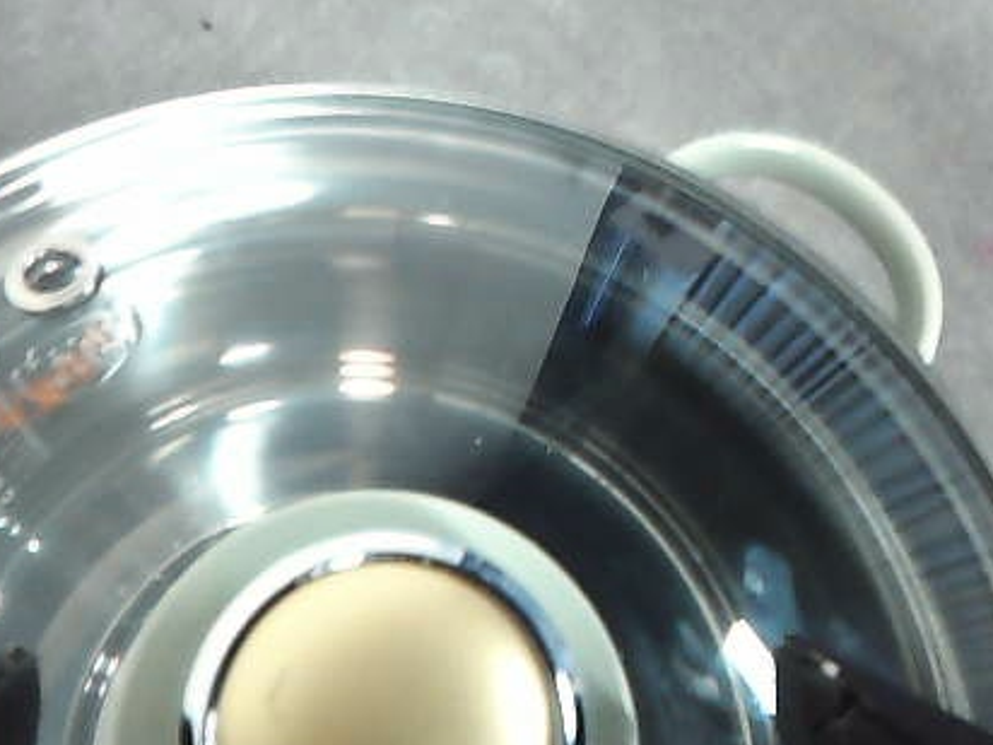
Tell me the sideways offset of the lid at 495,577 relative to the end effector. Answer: Estimate: 0.4 inches to the right.
